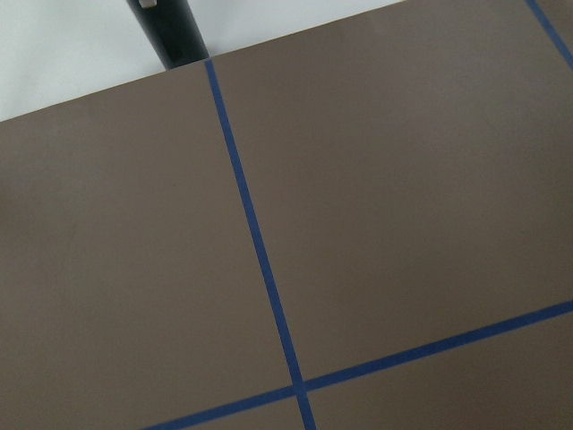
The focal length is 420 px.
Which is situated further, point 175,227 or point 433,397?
point 175,227

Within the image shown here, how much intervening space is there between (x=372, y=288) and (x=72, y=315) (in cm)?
30.8

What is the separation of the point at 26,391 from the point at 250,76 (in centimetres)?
41.2

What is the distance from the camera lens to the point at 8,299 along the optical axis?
438 mm

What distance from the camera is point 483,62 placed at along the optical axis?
481 mm

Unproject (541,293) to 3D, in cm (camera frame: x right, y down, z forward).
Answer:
(24.3, 7.3, 39.7)

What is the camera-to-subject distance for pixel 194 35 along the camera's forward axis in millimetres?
556

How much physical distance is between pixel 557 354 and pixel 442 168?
0.675ft

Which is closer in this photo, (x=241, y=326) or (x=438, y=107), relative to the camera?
(x=241, y=326)

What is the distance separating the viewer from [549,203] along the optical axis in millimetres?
423

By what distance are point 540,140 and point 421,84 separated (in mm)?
141

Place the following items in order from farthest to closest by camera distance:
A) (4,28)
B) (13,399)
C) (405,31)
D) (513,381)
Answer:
1. (4,28)
2. (405,31)
3. (13,399)
4. (513,381)

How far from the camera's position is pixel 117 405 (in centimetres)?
39.7

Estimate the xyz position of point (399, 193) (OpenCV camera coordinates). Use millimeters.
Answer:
(119, -25, 439)

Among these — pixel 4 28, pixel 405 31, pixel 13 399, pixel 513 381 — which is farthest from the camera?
pixel 4 28

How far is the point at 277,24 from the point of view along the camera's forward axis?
1.961ft

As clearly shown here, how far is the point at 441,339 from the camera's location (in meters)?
0.392

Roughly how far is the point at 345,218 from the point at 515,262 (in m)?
0.171

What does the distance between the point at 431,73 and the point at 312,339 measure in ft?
1.081

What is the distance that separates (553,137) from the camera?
44.5cm

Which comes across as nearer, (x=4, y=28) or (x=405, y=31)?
(x=405, y=31)

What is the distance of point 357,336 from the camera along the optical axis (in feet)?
1.309

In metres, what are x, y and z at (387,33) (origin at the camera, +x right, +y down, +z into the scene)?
(0.122, -0.223, 0.505)
